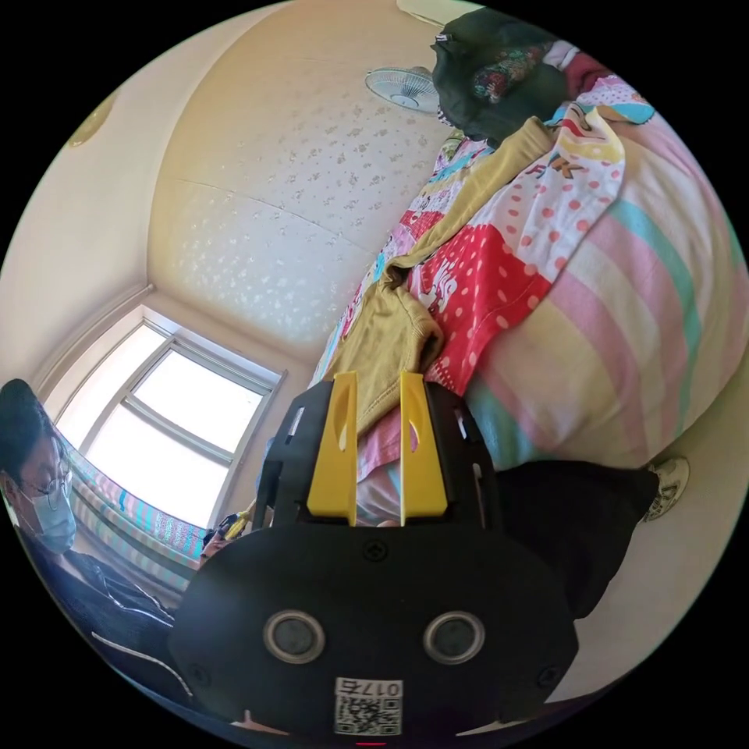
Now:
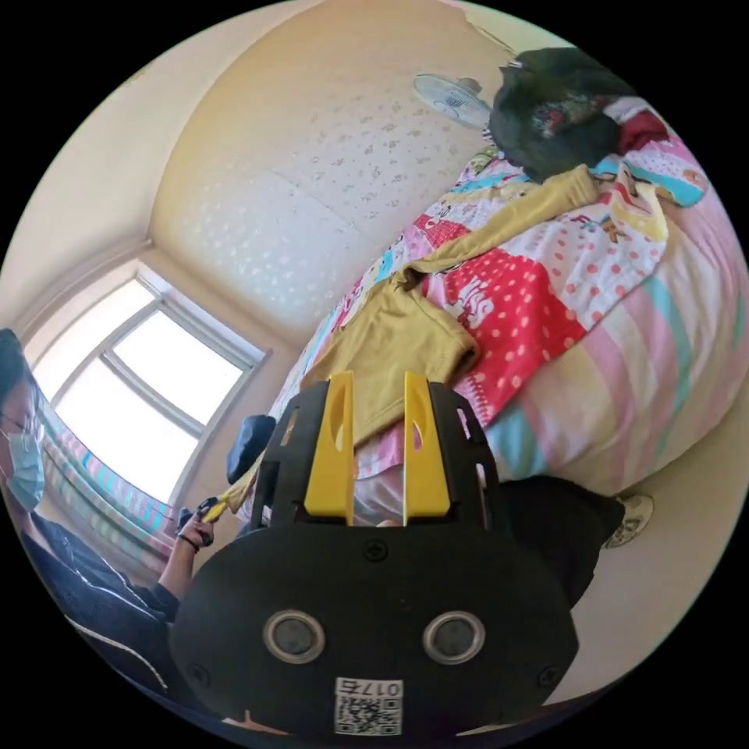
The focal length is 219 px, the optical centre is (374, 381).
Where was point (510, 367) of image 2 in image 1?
[469, 344]
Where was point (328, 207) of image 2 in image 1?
[314, 223]
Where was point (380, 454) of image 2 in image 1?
[367, 456]
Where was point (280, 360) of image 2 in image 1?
[296, 379]
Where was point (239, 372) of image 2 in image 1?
[259, 397]
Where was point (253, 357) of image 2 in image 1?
[271, 381]
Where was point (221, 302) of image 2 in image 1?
[230, 333]
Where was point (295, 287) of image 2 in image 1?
[298, 306]
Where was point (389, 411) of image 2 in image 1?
[370, 412]
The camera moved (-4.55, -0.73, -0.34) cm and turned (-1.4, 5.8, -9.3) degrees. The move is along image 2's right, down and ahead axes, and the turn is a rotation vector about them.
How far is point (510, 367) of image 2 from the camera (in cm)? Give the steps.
In image 1: (469, 344)
Lens distortion: too large to triangulate
Estimated depth: about 13.5 cm
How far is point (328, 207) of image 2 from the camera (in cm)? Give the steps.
In image 1: (314, 223)
Lens distortion: too large to triangulate
Estimated depth: about 126.4 cm
